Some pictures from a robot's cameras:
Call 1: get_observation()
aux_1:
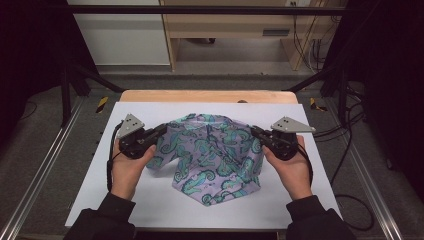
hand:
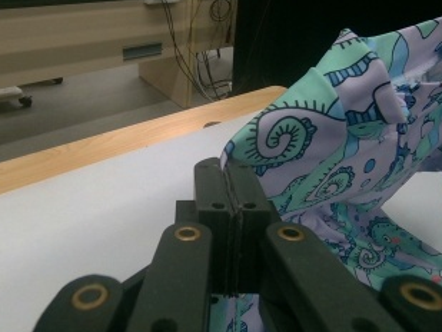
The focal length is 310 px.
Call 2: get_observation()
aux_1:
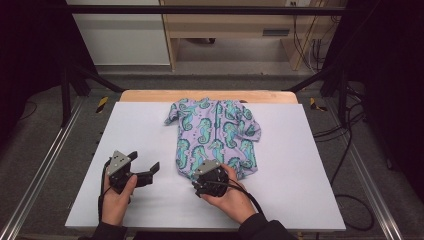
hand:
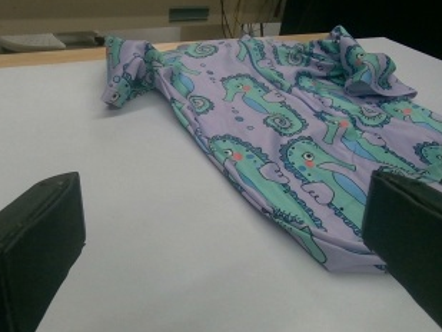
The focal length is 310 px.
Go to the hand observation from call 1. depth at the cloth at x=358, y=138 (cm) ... 15.9
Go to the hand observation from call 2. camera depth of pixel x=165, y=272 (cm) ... 16.6
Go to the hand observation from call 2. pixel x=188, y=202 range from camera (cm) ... 20.8
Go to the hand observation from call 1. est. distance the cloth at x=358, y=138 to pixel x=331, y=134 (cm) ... 2.7
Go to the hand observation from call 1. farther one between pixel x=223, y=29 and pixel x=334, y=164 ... pixel x=223, y=29
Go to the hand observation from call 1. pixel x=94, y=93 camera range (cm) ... 183.9
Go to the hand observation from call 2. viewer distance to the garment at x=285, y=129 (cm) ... 29.6
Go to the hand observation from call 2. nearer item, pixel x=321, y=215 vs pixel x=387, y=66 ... pixel x=321, y=215
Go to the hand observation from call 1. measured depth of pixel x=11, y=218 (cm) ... 31.5
